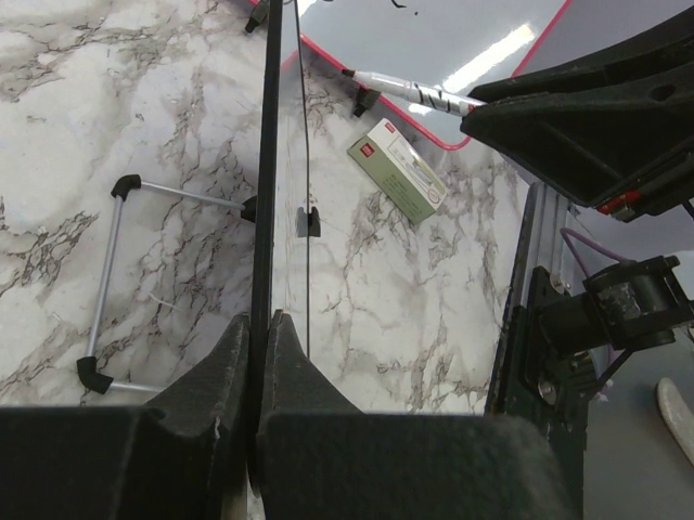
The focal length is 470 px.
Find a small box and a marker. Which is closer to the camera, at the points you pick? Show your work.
Small box: pixel (406, 178), depth ≈ 49.2 cm
Marker: pixel (412, 91), depth ≈ 23.7 cm
Depths: 23.7 < 49.2
Closer to the camera: marker
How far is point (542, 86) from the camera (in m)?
0.230
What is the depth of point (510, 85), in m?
0.236
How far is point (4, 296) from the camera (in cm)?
27.2
